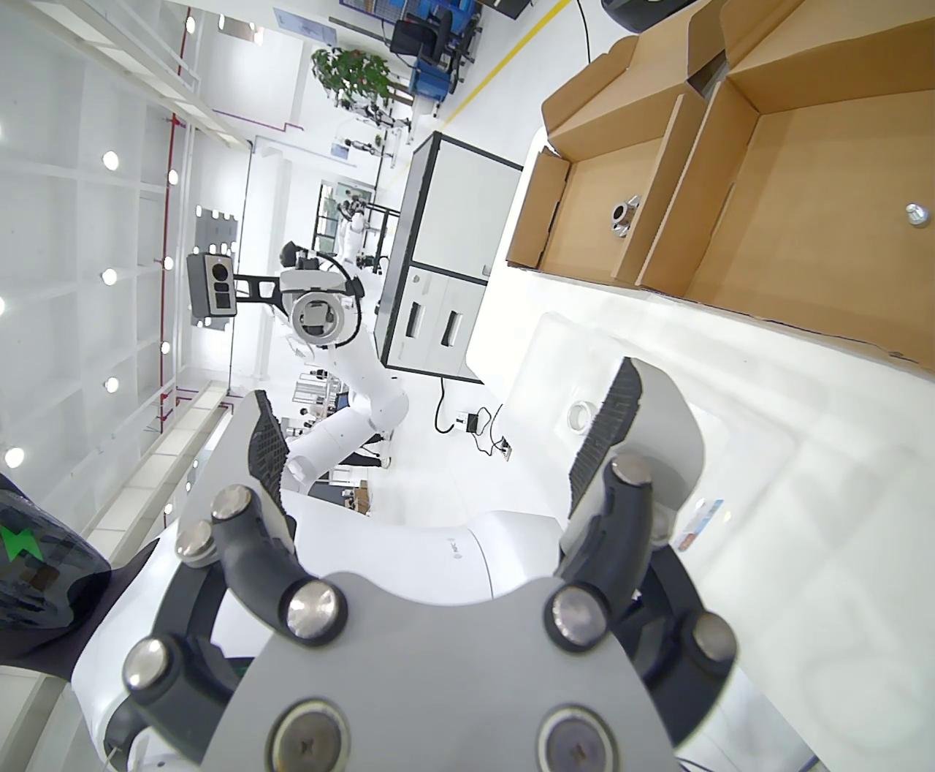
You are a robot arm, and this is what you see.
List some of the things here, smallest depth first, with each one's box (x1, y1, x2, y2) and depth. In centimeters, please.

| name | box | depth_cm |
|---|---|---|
| silver metal bolt | [538, 706, 616, 772] | 4.2 |
| silver metal bolt | [270, 700, 349, 772] | 4.5 |
| silver metal bolt | [552, 586, 608, 647] | 5.3 |
| silver metal bolt | [286, 580, 340, 640] | 5.5 |
| silver metal bolt | [122, 637, 169, 691] | 5.7 |
| silver metal bolt | [692, 612, 738, 662] | 6.3 |
| silver metal bolt | [175, 520, 213, 561] | 7.1 |
| silver metal bolt | [611, 453, 652, 485] | 7.3 |
| silver metal bolt | [212, 485, 252, 521] | 7.5 |
| brown cardboard box | [508, 0, 724, 286] | 46.5 |
| gray metal cabinet | [375, 132, 522, 381] | 103.3 |
| green potted plant | [311, 48, 391, 105] | 388.9 |

